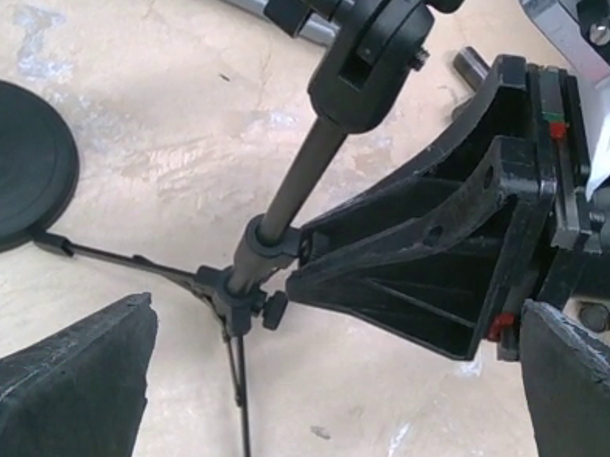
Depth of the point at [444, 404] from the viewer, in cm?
43.0 cm.

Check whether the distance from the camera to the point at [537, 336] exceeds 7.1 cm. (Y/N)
Y.

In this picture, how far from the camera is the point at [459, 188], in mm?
217 mm.

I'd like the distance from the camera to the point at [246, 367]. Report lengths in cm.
41.0 cm.

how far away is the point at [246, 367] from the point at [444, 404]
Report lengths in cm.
13.0 cm.

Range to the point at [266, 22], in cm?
49.3 cm.

